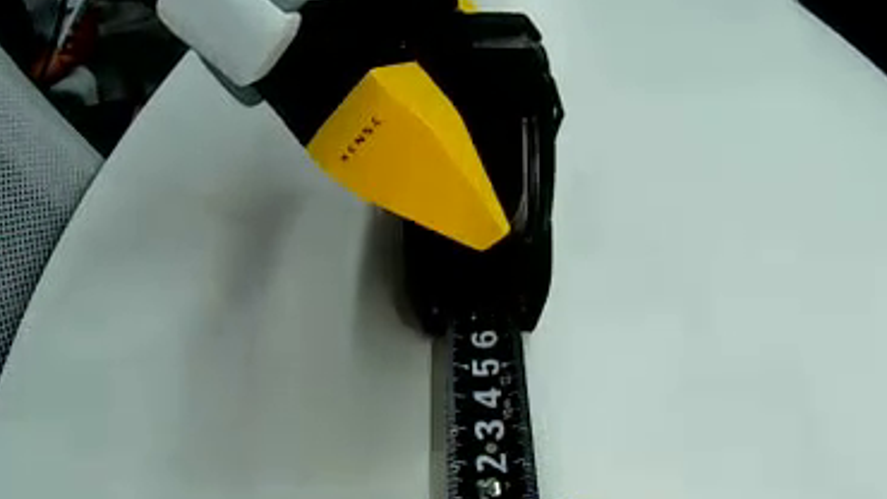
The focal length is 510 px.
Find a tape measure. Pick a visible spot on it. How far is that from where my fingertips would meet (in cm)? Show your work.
Where the fingertips would meet: pixel (511, 491), depth ≈ 12.5 cm
Tape measure: pixel (487, 442), depth ≈ 12.9 cm
Ahead = object depth - fingertip depth = 12.9 - 12.5 = 0.4 cm
Right of the fingertips ≈ -0.6 cm
Down from the fingertips ≈ -1.3 cm
Straight-line distance = sqrt(ahead^2 + right^2 + down^2) = sqrt(0.4^2 + (-0.6)^2 + (-1.3)^2) = 1.5 cm
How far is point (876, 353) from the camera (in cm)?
16.0
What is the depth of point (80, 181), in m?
0.246
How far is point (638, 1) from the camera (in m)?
0.387
